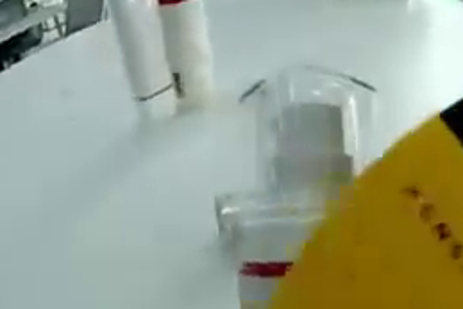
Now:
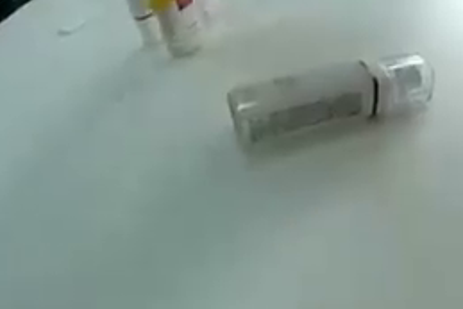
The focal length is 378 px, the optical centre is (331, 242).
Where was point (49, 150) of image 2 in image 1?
[45, 219]
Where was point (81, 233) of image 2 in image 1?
[74, 308]
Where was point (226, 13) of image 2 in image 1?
[219, 98]
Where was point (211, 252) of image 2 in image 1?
out of view
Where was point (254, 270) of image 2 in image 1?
out of view
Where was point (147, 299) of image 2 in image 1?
out of view
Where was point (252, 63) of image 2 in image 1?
[240, 157]
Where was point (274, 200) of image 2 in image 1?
hidden
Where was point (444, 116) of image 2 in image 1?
hidden
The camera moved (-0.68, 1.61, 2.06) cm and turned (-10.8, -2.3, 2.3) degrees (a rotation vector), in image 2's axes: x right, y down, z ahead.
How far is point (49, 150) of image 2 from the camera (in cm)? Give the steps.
Match in image 1: (45, 219)
Lens distortion: too large to triangulate
Depth ≈ 23.2 cm
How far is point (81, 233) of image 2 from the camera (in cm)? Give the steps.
Match in image 1: (74, 308)
Lens distortion: too large to triangulate
Depth ≈ 18.8 cm
